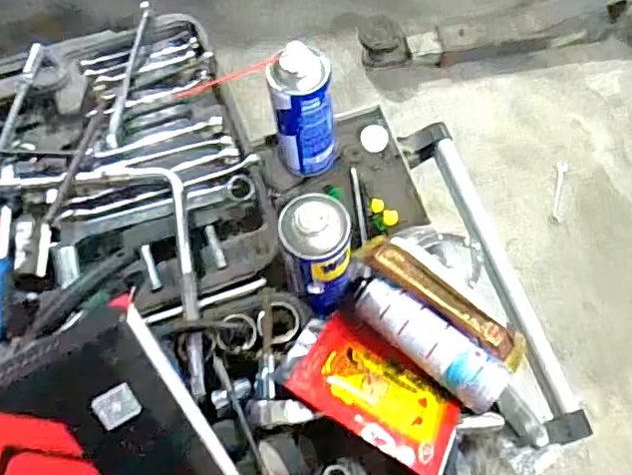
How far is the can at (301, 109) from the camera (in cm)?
65.4
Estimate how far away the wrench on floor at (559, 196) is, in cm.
166.3
